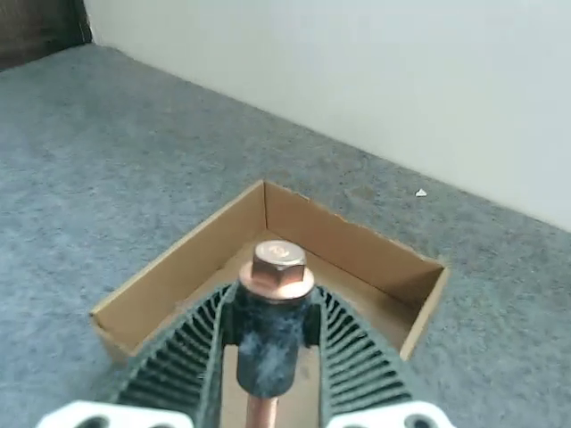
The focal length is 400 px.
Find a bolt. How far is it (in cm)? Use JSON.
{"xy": [278, 263], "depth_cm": 10.4}
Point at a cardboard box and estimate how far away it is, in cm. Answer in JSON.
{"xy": [393, 285], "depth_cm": 28.9}
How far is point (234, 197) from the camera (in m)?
0.37
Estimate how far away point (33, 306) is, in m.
0.27
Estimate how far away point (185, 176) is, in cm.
38.6
